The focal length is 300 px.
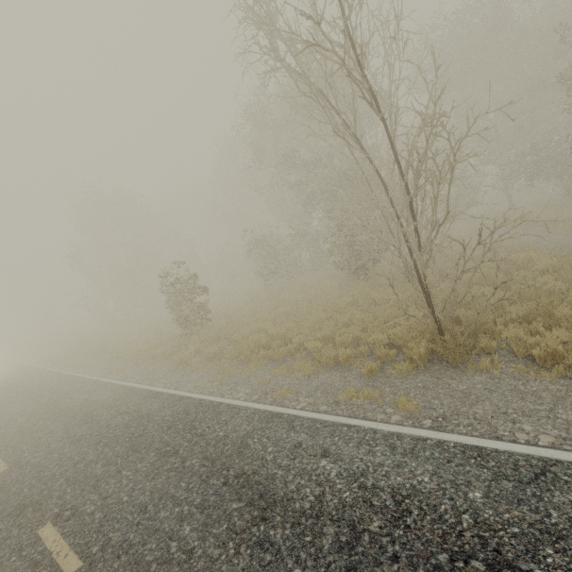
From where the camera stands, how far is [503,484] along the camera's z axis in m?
3.41

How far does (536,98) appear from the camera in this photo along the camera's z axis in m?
20.8

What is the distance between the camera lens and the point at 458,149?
5805mm

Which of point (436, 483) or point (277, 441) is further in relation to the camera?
point (277, 441)

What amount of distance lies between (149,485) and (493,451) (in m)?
5.17

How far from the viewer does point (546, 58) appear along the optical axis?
66.2 feet

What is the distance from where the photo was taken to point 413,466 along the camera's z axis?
3.98 metres

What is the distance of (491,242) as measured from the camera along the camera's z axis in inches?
231

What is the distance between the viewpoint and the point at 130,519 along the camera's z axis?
4.42m

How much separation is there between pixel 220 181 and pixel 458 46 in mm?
26797

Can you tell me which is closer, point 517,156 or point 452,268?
point 452,268

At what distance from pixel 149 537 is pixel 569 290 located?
1042 centimetres

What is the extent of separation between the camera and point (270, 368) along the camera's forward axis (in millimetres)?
8877

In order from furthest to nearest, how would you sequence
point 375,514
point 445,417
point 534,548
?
point 445,417 > point 375,514 > point 534,548

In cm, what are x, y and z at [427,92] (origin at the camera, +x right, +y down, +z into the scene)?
(1194, -1644, 2534)

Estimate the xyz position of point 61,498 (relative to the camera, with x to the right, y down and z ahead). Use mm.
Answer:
(-3938, 3733, 5355)

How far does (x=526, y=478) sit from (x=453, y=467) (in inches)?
28.5

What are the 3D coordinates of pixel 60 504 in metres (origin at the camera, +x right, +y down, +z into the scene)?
(-3.85, 3.73, 5.21)

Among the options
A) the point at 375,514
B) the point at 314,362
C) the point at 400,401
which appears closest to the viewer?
the point at 375,514

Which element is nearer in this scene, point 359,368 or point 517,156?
point 359,368

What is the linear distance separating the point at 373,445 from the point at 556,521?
6.87 feet

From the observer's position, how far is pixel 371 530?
330 centimetres
